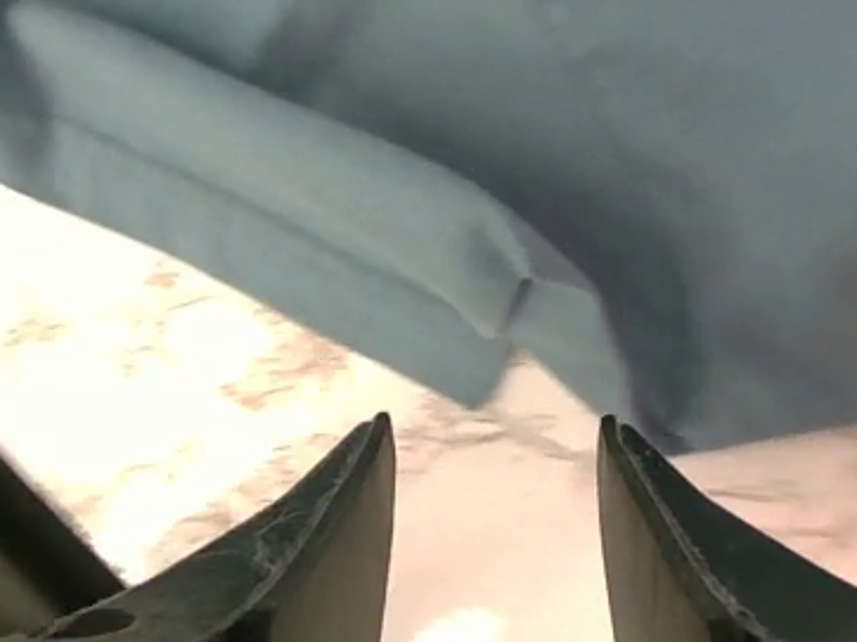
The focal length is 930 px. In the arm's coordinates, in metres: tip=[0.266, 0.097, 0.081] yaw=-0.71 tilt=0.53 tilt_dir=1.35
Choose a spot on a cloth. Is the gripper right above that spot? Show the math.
Cloth: pixel (780, 95)
Where the gripper would land: (551, 347)
Gap right in the image ≈ 0.040 m
Gap up in the image ≈ 0.046 m
Image right, in the arm's axes = (cos(yaw), sin(yaw)) = (cos(-0.71), sin(-0.71)) = (0.758, -0.652)
Image up, in the arm's axes = (-sin(yaw), cos(yaw)) = (0.652, 0.758)
Move = gap right * image right + gap up * image up = 0.040 * (0.758, -0.652) + 0.046 * (0.652, 0.758) = (0.060, 0.009) m
Target = tip + move = (0.266, 0.097) + (0.060, 0.009) = (0.326, 0.106) m
Distance to move = sqrt(0.060^2 + 0.009^2) = 0.061 m
Lined up (within 0.02 m)? 0.061 >= 0.02, so no
